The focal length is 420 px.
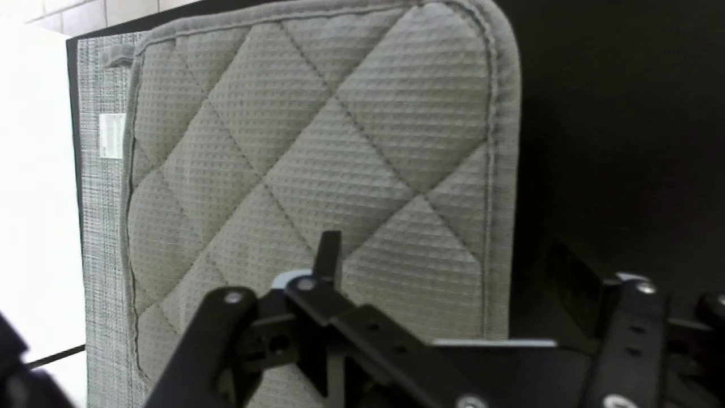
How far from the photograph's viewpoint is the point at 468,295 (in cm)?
15.4

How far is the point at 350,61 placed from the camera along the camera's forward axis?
0.532 ft

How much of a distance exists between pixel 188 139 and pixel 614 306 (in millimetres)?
192

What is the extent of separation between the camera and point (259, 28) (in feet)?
0.598

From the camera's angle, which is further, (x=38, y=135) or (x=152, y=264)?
(x=38, y=135)

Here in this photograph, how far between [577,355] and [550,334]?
0.169 metres

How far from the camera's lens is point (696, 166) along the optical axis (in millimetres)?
205

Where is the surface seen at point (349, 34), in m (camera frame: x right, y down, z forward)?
(-0.006, -0.067, 0.162)

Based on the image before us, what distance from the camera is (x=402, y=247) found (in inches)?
6.33

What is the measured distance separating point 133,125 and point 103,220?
27.4 cm

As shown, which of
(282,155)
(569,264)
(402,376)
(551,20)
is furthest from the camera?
(551,20)

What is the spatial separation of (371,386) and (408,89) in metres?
0.105

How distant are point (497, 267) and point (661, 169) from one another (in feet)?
0.419

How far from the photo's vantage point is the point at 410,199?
15.7 cm

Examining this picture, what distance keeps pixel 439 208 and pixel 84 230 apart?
18.17 inches

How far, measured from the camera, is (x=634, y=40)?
0.700ft

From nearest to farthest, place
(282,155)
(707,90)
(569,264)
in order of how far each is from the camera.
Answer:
(569,264) → (282,155) → (707,90)

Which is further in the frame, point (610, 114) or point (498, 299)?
point (610, 114)

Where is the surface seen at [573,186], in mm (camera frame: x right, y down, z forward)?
(116, -11, 232)

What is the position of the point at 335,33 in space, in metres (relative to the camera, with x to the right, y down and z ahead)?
(-0.012, -0.068, 0.165)

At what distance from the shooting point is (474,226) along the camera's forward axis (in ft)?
0.488

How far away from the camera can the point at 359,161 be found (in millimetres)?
164

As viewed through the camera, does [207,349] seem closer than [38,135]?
Yes
